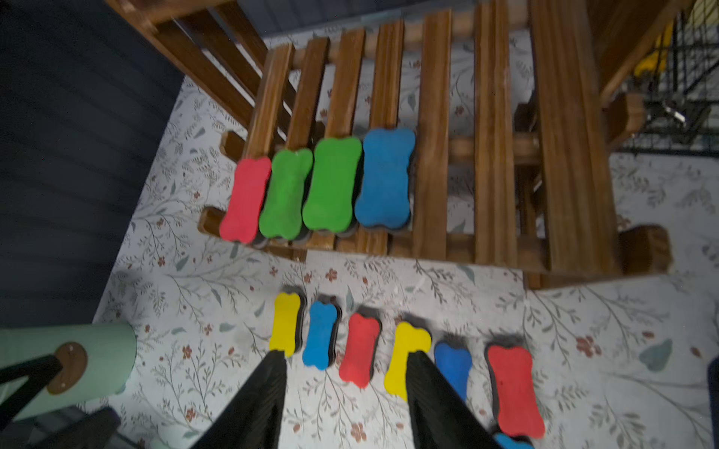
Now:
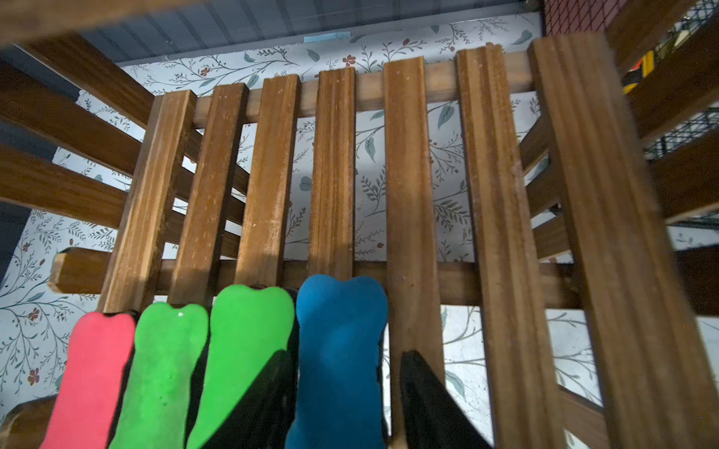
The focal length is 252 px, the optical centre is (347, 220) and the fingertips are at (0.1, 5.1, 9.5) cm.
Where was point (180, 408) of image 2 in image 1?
[298, 195]
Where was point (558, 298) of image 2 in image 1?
[527, 151]
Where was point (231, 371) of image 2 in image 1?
[326, 176]
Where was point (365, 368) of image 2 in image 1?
[400, 168]
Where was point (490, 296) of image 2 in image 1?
[480, 145]
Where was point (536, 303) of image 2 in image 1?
[507, 146]
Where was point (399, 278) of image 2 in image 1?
[423, 139]
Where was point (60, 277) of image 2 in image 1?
[226, 145]
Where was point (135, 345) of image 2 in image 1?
[272, 170]
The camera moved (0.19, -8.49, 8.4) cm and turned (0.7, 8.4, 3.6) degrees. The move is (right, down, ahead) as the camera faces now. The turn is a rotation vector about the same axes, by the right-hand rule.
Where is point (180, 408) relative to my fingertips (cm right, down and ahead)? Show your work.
Match in image 1: (298, 195)
Lens distortion: small
Without the rotation = (298, 195) rotated by (-0.7, -8.4, -3.6) degrees = (257, 202)
Shift in y = 202 - 408 = -206 px
Pixels from centre = 202 - 220 = -18 px
Depth = (focal length * move down - pixels from centre * move ahead) / shift = (252 * (-8.49) - (-18) * 8.4) / (-206) = (-2139.48 - (-151.2)) / (-206) = -1988.28 / (-206) = 9.7 cm
Right of the camera: about -6.4 cm
Down from the camera: about 6.7 cm
From the fingertips = (right, down, depth) - fingertips = (-6.4, 6.7, 9.7) - (0.1, 5.1, 9.5) = (-6.5, 1.6, 0.2) cm
Is that point where the fingertips would close? no
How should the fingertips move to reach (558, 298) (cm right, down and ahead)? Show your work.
Match in image 1: (527, 151)
Lens distortion: small, but non-square pixels can throw off triangulation
Estimated depth: about 11.5 cm
Right of the camera: about 9.6 cm
Down from the camera: about 3.3 cm
From the fingertips = (right, down, depth) - fingertips = (9.6, 3.3, 11.5) - (0.1, 5.1, 9.5) = (9.5, -1.8, 2.0) cm
Is that point where the fingertips would close? no
